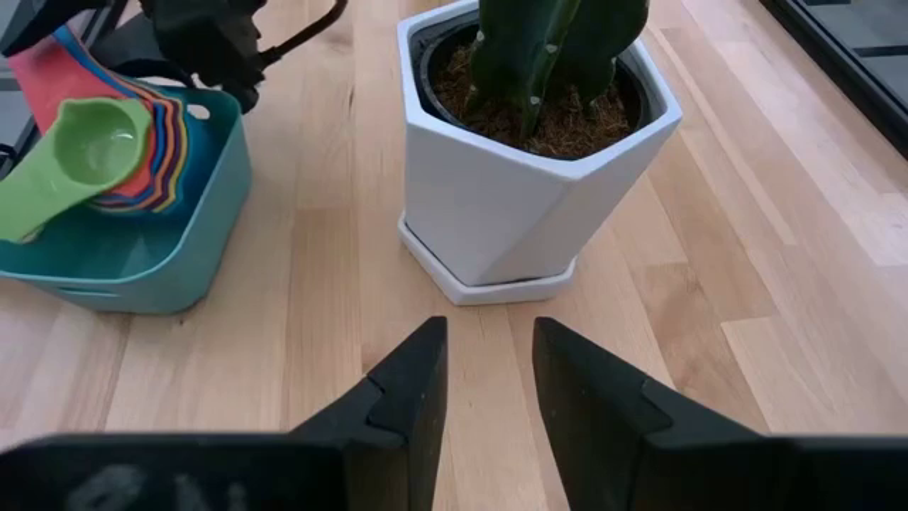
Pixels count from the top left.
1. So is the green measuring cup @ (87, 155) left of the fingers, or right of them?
Left.
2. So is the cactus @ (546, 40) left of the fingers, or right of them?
Right.
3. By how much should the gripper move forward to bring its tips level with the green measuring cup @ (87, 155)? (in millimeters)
~162 mm.
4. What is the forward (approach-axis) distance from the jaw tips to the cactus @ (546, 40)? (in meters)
~0.10 m.
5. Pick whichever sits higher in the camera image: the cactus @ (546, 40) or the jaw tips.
The cactus @ (546, 40).
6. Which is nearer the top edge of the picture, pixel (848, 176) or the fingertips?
Pixel (848, 176).
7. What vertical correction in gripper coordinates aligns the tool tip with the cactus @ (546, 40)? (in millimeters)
Up: 71 mm.
